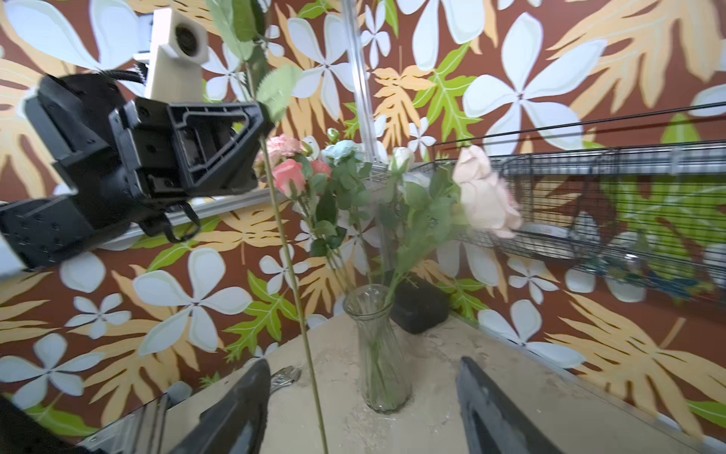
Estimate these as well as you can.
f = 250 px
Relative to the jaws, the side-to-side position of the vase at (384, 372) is 3.9 centimeters to the right.
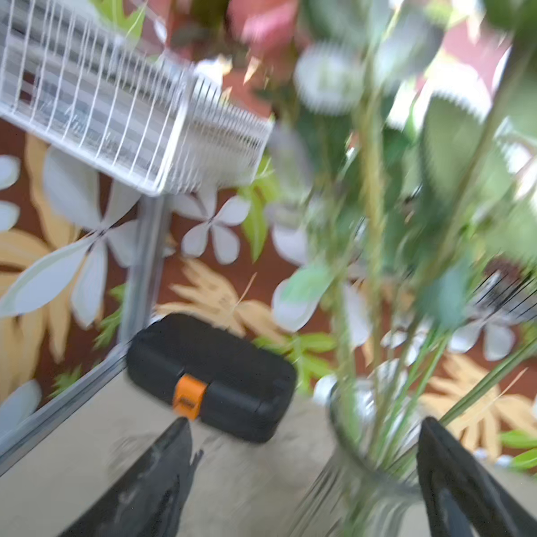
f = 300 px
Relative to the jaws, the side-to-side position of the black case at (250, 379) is 8.1 centimeters to the left.
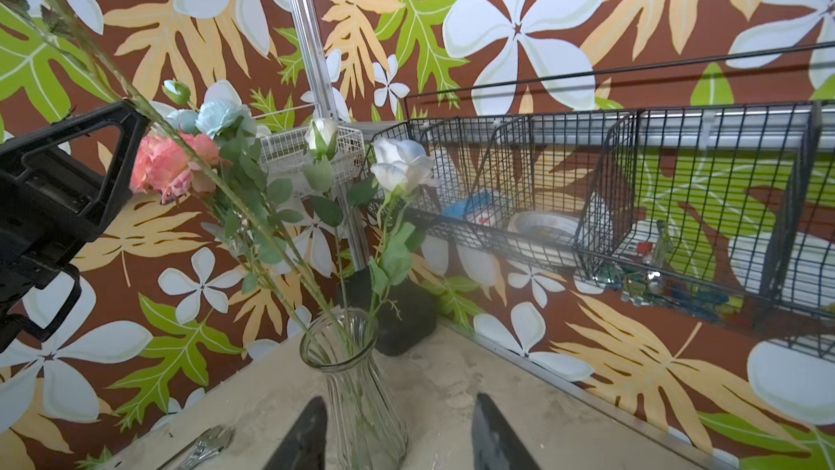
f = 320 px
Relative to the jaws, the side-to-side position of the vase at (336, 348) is 7.9 centimeters to the left.
